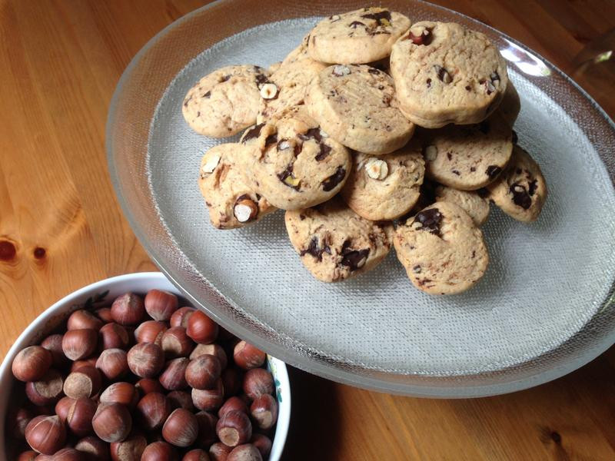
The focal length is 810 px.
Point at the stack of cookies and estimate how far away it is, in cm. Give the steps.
Position in the image: (370, 146)
Endpoints: (185, 118), (539, 167)
Span in pixels = sqrt((539 - 185)^2 + (167 - 118)^2) = 357 px
Actual span: about 18.3 cm
Distance from the camera = focal length * actual span / span in pixels = 810 * 18.3 / 357 = 41.5 cm
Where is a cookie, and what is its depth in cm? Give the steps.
Position in the image: (447, 74)
Endpoints: (390, 56), (503, 91)
Span in pixels = sqrt((503 - 390)^2 + (91 - 56)^2) = 118 px
Actual span: about 5.7 cm
Distance from the camera = focal length * actual span / span in pixels = 810 * 5.7 / 118 = 39.1 cm
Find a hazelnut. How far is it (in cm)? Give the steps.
Position in the image: (45, 434)
Endpoints: (25, 428), (65, 440)
Span in pixels = sqrt((65 - 25)^2 + (440 - 428)^2) = 42 px
Actual span: about 2.2 cm
Distance from the camera = focal length * actual span / span in pixels = 810 * 2.2 / 42 = 42.4 cm
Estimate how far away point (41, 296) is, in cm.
49.8
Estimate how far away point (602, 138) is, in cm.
51.3
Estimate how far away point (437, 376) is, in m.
0.41
